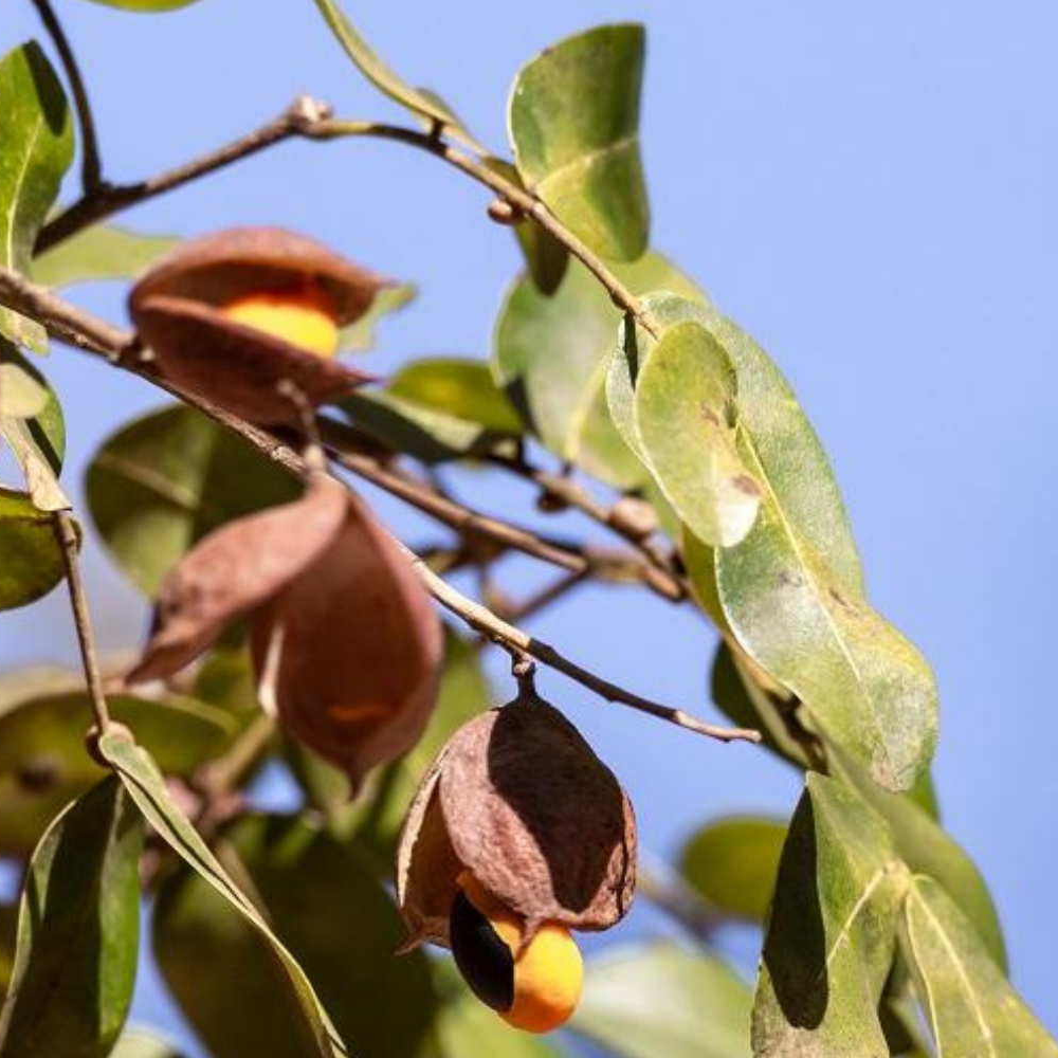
Prompt: Given 10 cm, is the split seed pod capsule at (518, 858) nearer the camera than that?
Response: No

Prompt: Depth estimate for the open seed pod at (313, 623), please.
Response: Roughly 31.9 cm from the viewpoint.

Prompt: Depth reading at the pale green underside of leaf at (806, 571)?
Response: Looks like 34.6 cm.

Prompt: What's the range from the camera to the spot at (552, 766)?
Response: I'd estimate 34.3 cm.

Prompt: What distance is the spot at (532, 726) from the camera at?
Response: Maybe 34.6 cm.

